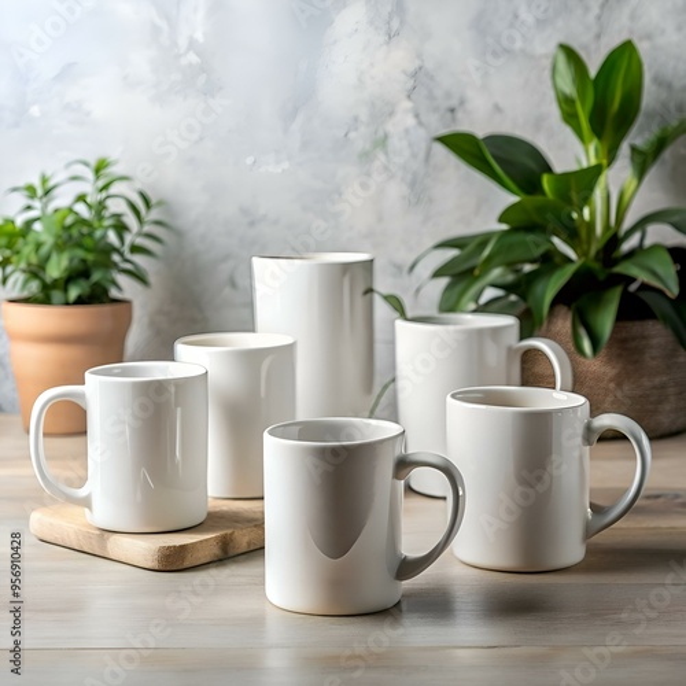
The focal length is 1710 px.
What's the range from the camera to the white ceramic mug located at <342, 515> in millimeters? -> 928 mm.
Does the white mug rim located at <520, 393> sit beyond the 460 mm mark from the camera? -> Yep.
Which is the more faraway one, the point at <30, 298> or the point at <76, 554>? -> The point at <30, 298>.
